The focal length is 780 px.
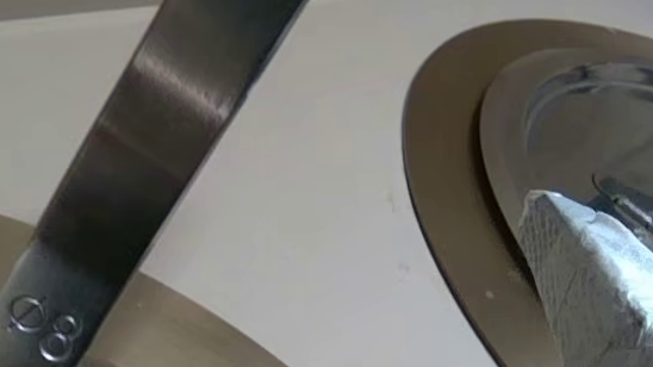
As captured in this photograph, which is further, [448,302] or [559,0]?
[559,0]

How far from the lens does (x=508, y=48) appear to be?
1.127 feet

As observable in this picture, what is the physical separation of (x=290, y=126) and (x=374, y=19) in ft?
0.312

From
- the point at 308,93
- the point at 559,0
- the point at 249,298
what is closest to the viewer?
the point at 249,298

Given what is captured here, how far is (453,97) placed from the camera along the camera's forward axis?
30.0 centimetres

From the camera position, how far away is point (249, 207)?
0.217 m

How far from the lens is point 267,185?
8.95 inches

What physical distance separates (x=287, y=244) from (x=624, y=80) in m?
0.207

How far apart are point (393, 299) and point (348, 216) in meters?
0.031

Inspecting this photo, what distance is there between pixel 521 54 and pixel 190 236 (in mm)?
193

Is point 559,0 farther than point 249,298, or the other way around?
point 559,0

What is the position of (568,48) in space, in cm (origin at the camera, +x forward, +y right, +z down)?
(35.7, 9.8, -5.5)

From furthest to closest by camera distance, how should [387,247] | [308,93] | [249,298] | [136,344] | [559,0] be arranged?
[559,0], [308,93], [387,247], [249,298], [136,344]

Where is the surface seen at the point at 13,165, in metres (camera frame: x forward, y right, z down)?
(0.192, -0.081, -0.006)

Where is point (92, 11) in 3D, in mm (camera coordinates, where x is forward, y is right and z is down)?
(256, -78, -58)

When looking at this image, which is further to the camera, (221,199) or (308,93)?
(308,93)

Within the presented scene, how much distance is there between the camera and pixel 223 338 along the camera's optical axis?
174 millimetres

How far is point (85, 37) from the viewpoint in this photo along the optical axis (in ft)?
0.806

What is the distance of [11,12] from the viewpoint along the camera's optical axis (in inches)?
9.21

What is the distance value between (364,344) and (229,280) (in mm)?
37

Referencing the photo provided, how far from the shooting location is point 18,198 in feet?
0.605

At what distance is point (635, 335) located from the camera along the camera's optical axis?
104mm

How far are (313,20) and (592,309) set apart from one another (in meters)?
0.214
